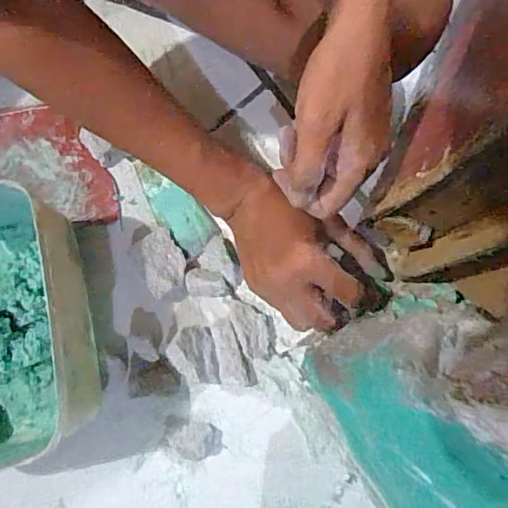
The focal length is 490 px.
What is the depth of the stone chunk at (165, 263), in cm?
43.3
